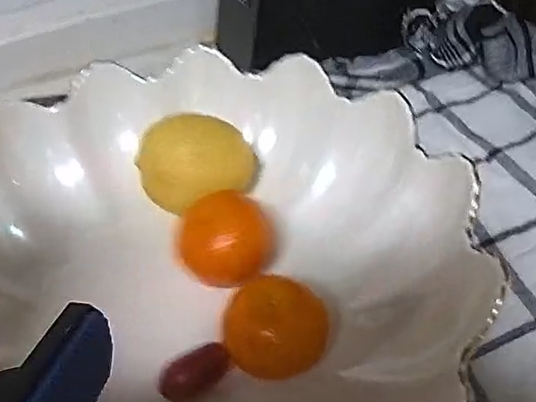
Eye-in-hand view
Prompt: Would you say the small yellow fruit located at x=191, y=156 is wider than 10 centimetres? True or false?
Response: false

Prompt: How far would I have to move to get from the small yellow fruit located at x=191, y=156 to the red date located at x=191, y=374 in a straight line in cm? Round it.
Response: approximately 11 centimetres

Prompt: Give me the depth of the small yellow fruit located at x=191, y=156. Report lengths in cm. Round it.
Response: approximately 29 centimetres

